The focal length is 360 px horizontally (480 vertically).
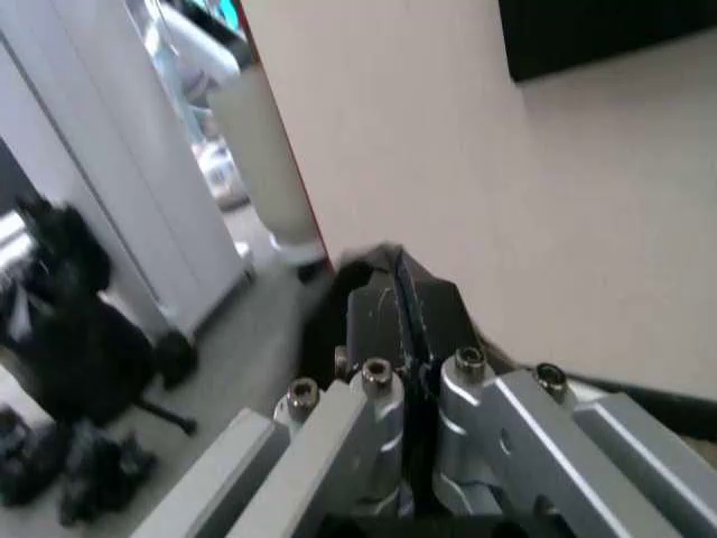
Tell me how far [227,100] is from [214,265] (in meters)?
0.411

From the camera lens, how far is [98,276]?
3.511 feet

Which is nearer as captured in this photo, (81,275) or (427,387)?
(427,387)

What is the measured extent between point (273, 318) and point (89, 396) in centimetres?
52.5

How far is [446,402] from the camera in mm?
94

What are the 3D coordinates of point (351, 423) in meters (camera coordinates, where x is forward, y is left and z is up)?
(0.075, 0.001, -0.023)

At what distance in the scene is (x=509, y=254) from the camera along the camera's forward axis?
514 mm

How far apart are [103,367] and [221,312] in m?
0.357

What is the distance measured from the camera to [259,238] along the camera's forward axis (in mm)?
1606

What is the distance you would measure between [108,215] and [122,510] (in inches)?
21.80

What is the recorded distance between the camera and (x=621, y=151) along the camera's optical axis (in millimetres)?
385

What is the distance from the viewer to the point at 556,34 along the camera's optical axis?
343mm

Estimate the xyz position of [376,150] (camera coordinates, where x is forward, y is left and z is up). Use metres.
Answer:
(0.560, -0.033, 0.139)

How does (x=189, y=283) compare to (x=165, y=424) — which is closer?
(x=165, y=424)

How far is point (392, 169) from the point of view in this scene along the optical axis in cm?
56.0

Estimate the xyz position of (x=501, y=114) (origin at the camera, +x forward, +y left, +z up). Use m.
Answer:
(0.437, -0.175, 0.141)

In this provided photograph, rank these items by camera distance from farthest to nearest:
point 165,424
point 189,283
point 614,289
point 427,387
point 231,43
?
point 231,43 → point 189,283 → point 165,424 → point 614,289 → point 427,387

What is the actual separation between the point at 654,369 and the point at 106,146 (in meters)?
1.195

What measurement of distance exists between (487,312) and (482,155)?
0.198 metres

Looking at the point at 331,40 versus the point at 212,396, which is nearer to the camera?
the point at 331,40

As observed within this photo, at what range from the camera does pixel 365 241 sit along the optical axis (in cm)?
66.4

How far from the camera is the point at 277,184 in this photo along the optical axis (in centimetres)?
102.8

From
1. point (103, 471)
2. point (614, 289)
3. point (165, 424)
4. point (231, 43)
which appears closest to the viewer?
point (614, 289)
